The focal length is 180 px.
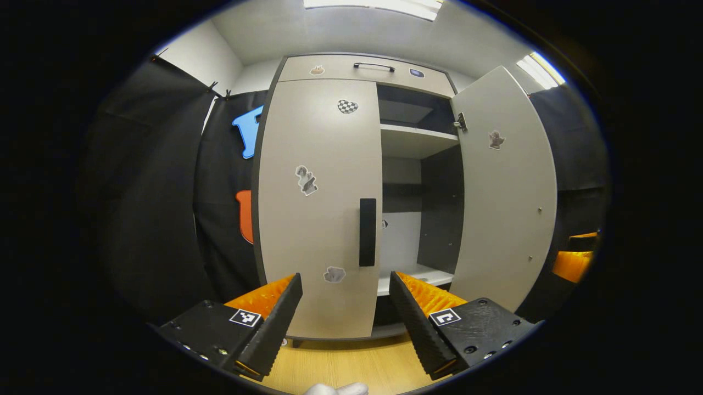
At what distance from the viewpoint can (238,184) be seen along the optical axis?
0.711 m

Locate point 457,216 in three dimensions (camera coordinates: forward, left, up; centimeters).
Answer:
(43.0, -30.5, -5.6)

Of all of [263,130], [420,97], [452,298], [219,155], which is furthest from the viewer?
[219,155]

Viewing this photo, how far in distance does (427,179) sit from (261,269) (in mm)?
629

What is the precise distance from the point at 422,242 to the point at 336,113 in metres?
0.614

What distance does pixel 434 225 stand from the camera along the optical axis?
565 mm

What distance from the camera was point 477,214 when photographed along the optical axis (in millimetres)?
330

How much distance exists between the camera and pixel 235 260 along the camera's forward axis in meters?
0.690

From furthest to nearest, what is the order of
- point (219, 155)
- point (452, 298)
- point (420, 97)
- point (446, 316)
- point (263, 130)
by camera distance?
point (219, 155) > point (420, 97) > point (263, 130) > point (452, 298) > point (446, 316)

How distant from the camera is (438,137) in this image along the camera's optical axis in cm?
38.5

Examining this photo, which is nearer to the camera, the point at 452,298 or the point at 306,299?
the point at 452,298

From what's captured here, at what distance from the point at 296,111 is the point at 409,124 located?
476 millimetres

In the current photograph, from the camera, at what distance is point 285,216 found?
0.321 metres

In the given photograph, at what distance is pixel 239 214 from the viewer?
2.322ft

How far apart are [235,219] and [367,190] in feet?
2.296

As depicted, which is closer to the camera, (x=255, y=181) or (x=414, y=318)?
(x=414, y=318)

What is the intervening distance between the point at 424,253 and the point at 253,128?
3.412 ft

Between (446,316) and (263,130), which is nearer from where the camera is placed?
(446,316)

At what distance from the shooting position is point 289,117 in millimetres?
318

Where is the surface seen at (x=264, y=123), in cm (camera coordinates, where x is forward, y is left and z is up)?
(31.0, 18.6, 18.7)

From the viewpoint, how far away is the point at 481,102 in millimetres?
254

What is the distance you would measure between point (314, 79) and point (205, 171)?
0.738 m

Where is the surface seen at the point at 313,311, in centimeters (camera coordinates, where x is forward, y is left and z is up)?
(33.1, 8.9, -30.7)
